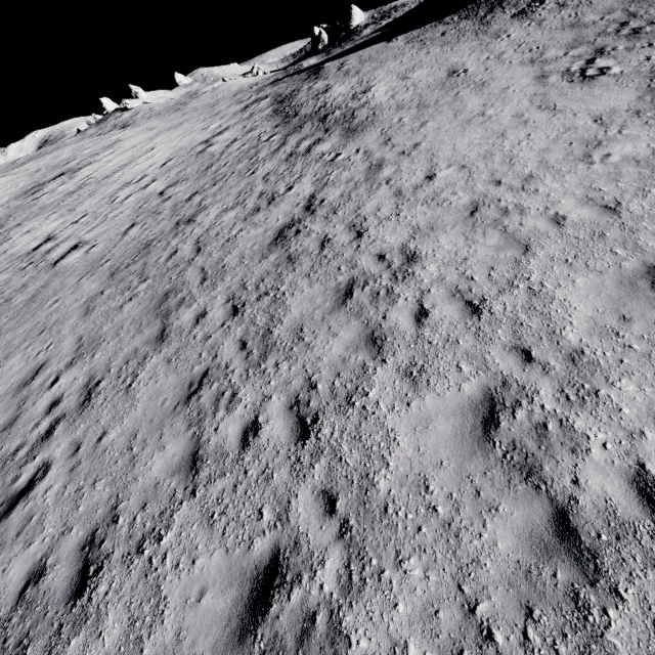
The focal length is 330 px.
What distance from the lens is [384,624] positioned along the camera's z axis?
3.91 m

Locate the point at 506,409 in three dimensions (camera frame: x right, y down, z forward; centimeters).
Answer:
(283, 130, 518)

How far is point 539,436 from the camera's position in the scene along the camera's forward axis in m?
4.81

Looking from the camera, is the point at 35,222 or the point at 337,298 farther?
the point at 35,222

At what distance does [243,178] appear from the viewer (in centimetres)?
1459

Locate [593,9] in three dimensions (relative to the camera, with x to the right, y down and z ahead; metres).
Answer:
(13.05, -15.62, 16.09)

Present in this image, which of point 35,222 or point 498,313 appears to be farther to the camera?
point 35,222

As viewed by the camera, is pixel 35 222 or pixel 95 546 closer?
pixel 95 546

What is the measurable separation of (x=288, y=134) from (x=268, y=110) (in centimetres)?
654

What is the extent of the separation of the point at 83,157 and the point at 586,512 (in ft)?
123

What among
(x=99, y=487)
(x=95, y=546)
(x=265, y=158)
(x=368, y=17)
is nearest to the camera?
(x=95, y=546)

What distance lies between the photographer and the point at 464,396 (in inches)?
217

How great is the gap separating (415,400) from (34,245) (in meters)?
20.0

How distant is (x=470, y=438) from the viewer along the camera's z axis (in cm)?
505

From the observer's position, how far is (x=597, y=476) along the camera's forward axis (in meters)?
4.29

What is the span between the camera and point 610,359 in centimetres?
525

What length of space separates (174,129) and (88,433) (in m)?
27.1

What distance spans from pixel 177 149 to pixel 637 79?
2242 centimetres

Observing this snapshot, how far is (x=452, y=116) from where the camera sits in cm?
1281

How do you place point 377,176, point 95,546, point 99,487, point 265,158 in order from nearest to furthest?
point 95,546
point 99,487
point 377,176
point 265,158

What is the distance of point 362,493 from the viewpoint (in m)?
4.95

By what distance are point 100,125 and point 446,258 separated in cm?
5477

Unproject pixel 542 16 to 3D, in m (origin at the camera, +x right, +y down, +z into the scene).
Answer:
(11.44, -16.49, 17.39)
